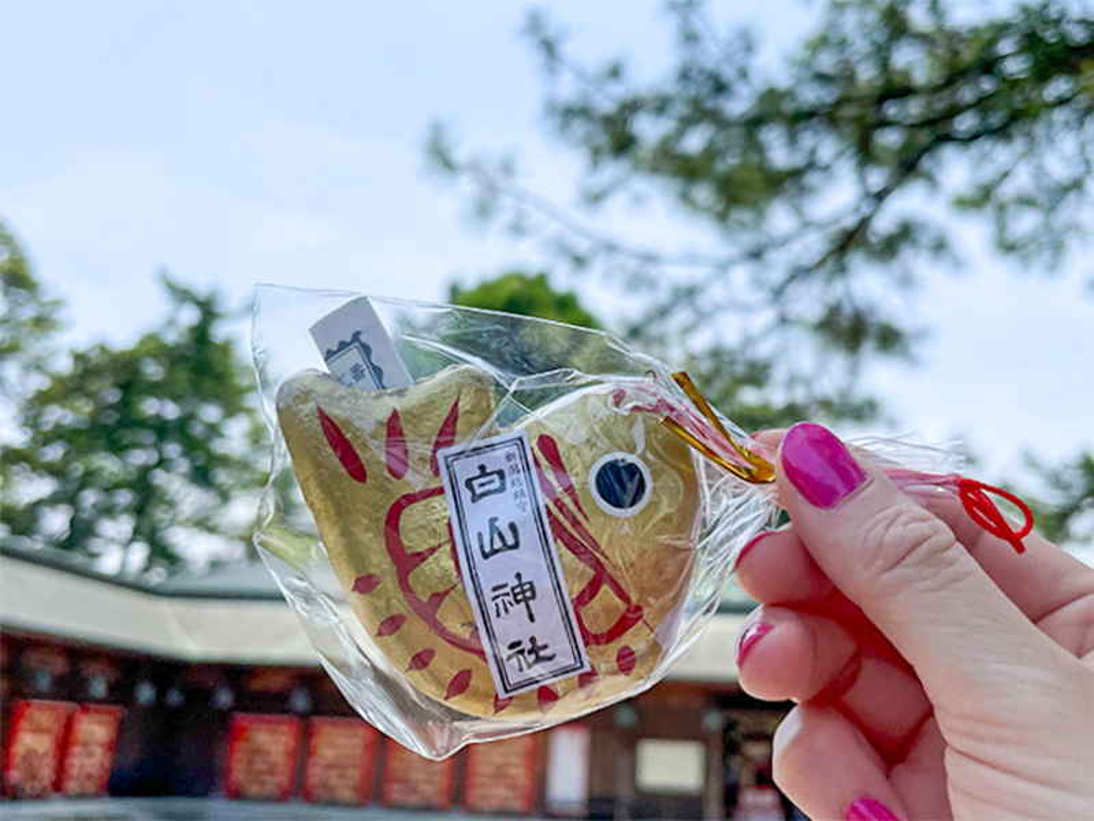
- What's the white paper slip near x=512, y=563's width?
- I'd put it at 1.4 cm.
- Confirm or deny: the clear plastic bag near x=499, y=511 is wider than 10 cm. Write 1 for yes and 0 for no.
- 0
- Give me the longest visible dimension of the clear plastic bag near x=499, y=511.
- I make the clear plastic bag near x=499, y=511 about 10.5 cm.
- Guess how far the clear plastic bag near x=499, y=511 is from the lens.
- It's about 18.6 cm away.
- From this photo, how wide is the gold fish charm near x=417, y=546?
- About 6.4 cm, judging by the image.
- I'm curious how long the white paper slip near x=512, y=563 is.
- Roughly 3.7 cm.
